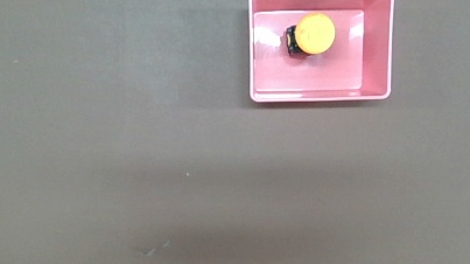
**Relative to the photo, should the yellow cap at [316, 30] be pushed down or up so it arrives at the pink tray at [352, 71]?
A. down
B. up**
A.

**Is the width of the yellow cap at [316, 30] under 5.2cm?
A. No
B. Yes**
B.

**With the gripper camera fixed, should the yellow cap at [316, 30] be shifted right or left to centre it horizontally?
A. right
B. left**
B.

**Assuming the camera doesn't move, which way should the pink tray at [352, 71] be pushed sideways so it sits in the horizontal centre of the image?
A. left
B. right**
A.

